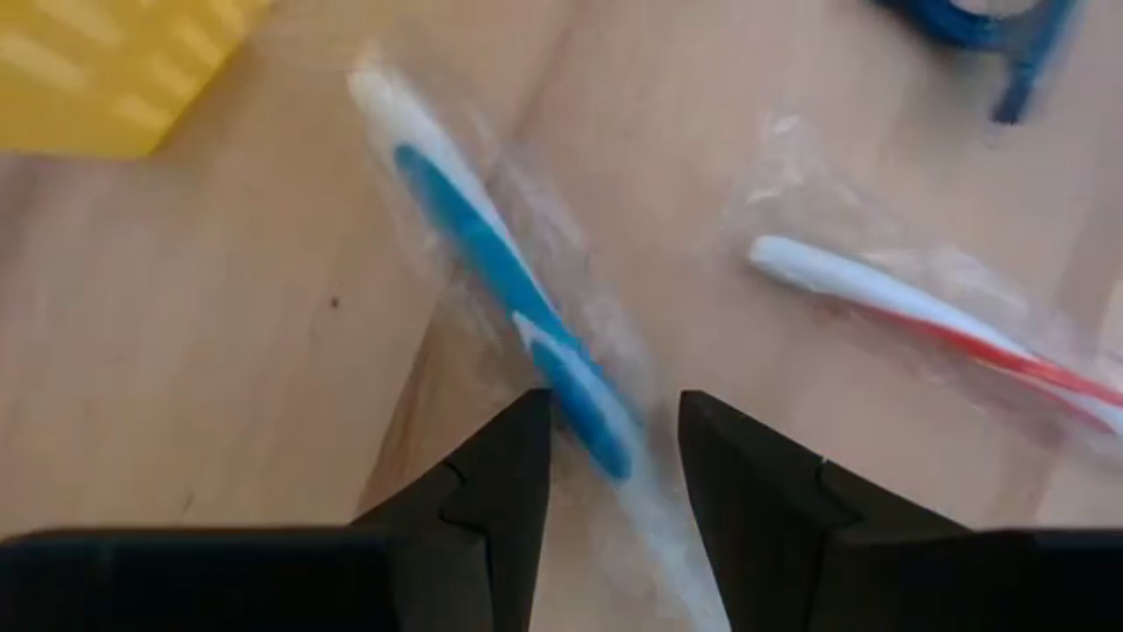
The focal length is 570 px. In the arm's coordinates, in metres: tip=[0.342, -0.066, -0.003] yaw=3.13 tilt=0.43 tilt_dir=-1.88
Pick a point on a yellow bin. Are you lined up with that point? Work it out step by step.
Yellow bin: at (111, 62)
Going straight down, the gripper lands at: (618, 420)
Gap right in the image ≈ -0.083 m
Gap up in the image ≈ 0.057 m
Image right, in the arm's axes = (cos(yaw), sin(yaw)) = (cos(3.13), sin(3.13)) = (-1.000, 0.012)
Image up, in the arm's axes = (-sin(yaw), cos(yaw)) = (-0.012, -1.000)
Move = gap right × image right + gap up × image up = -0.083 × (-1.000, 0.012) + 0.057 × (-0.012, -1.000) = (0.082, -0.058) m
Target = tip + move = (0.342, -0.066) + (0.082, -0.058) = (0.424, -0.124) m
Distance to move = √(0.082² + (-0.058)²) = 0.100 m
Lined up (within 0.02 m)? 0.100 ≥ 0.02, so no
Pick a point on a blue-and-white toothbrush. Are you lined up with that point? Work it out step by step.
Blue-and-white toothbrush: at (411, 141)
Going straight down, the gripper lands at: (618, 420)
Gap right in the image ≈ -0.040 m
Gap up in the image ≈ 0.053 m
Image right, in the arm's axes = (cos(yaw), sin(yaw)) = (cos(3.13), sin(3.13)) = (-1.000, 0.012)
Image up, in the arm's axes = (-sin(yaw), cos(yaw)) = (-0.012, -1.000)
Move = gap right × image right + gap up × image up = -0.040 × (-1.000, 0.012) + 0.053 × (-0.012, -1.000) = (0.039, -0.053) m
Target = tip + move = (0.342, -0.066) + (0.039, -0.053) = (0.381, -0.119) m
Distance to move = √(0.039² + (-0.053)²) = 0.066 m
Lined up (within 0.02 m)? 0.066 ≥ 0.02, so no
